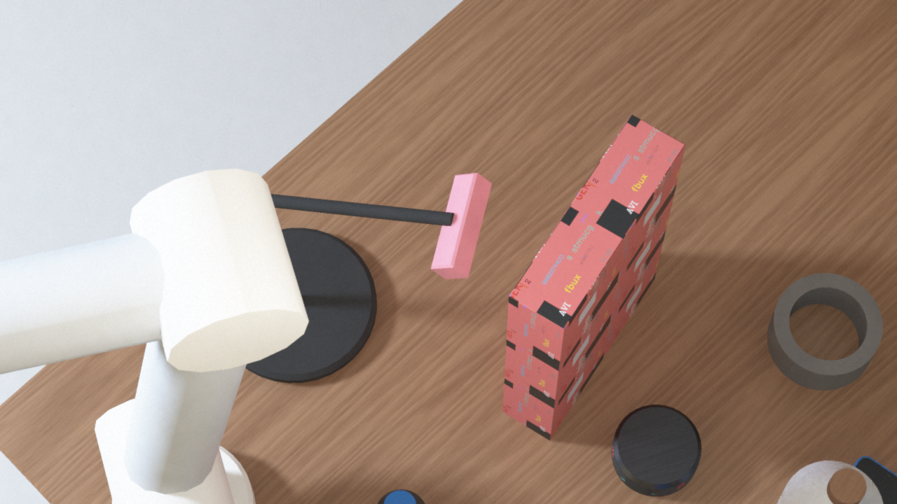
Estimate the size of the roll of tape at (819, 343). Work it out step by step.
Physical size ≈ 11.5 cm
Endpoints: (803, 385), (846, 277)
Size in the image = √((846 − 803)² + (385 − 277)²) = 116 px
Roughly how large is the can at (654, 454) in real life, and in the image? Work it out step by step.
Physical size ≈ 8.8 cm
Endpoints: (641, 494), (670, 407)
Size in the image = √((670 − 641)² + (494 − 407)²) = 92 px
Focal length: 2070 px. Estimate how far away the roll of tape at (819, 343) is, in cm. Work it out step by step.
Depth = focal length × physical size / size in the image = 2070 × 11.5 / 116 = 205.2 cm
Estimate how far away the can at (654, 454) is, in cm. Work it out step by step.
Depth = focal length × physical size / size in the image = 2070 × 8.8 / 92 = 198.0 cm
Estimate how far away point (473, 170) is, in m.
2.138
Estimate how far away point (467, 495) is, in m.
2.010
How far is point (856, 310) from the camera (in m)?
2.046
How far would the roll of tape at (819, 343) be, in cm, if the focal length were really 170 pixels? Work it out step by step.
Depth = focal length × physical size / size in the image = 170 × 11.5 / 116 = 16.9 cm
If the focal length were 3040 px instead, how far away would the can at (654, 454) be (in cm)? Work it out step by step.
Depth = focal length × physical size / size in the image = 3040 × 8.8 / 92 = 290.8 cm
